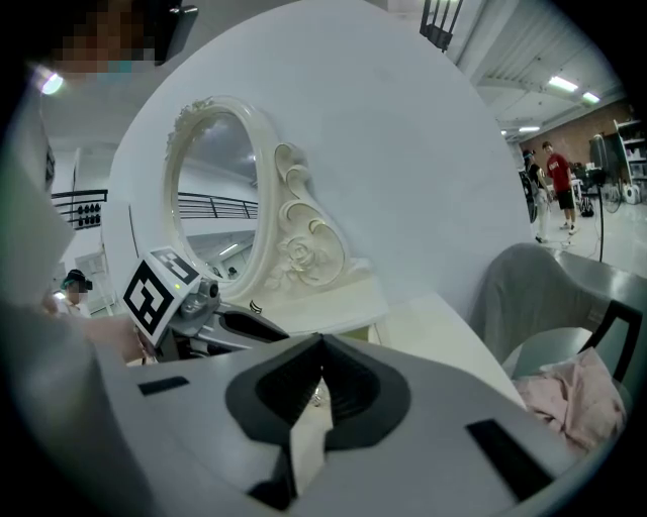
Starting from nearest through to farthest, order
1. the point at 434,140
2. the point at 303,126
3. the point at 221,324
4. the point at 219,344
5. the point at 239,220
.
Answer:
the point at 219,344
the point at 221,324
the point at 434,140
the point at 303,126
the point at 239,220

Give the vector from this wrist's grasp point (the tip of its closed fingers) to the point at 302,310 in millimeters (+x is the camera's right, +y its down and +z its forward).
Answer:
(-38, 45, 172)

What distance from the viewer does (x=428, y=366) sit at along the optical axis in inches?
2.37

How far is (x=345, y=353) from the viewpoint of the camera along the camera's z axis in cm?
8.0

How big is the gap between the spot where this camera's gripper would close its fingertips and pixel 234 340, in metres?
0.094

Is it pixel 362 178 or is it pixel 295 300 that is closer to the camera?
pixel 362 178

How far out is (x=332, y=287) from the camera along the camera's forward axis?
1.034ft

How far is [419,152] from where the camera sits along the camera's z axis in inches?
10.01

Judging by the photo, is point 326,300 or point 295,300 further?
point 295,300

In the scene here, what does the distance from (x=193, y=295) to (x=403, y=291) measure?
1.221 feet

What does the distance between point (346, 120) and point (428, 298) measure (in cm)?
43.5

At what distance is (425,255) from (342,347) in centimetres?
29.6

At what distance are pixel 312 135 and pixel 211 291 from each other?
1.193ft

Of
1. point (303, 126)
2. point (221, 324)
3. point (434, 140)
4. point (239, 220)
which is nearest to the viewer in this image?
point (221, 324)

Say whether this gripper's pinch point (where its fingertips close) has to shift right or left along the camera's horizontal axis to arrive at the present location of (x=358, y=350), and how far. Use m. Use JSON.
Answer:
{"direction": "right", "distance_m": 0.026}

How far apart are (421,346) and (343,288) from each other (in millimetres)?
175

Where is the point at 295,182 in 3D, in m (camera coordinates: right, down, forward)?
(-0.062, -0.156, 0.286)

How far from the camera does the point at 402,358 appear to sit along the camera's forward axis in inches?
2.82

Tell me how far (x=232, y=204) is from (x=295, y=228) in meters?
5.342

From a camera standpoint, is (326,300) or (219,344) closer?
(219,344)

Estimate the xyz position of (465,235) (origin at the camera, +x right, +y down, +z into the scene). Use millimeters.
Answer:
(306, -51, 264)

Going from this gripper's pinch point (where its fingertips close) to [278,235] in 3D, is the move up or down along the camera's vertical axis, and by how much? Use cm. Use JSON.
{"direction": "up", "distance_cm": 10.3}

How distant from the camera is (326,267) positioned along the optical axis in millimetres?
310

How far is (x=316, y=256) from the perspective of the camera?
302mm

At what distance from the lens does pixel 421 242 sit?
0.957ft

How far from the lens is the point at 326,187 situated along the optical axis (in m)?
0.312

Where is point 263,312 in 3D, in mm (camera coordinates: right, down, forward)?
(-150, 127, 336)
